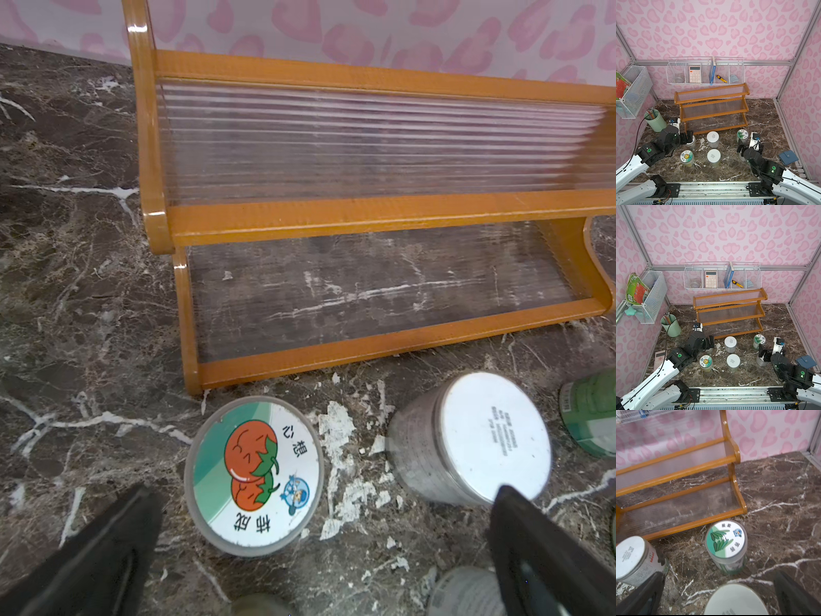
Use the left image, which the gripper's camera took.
Taken left-right from the claw, the tomato-sticker jar at pixel column 254, row 475 is located 4.0 cm to the left.
In camera coordinates, the tomato-sticker jar at pixel column 254, row 475 has a depth of 20.5 cm.
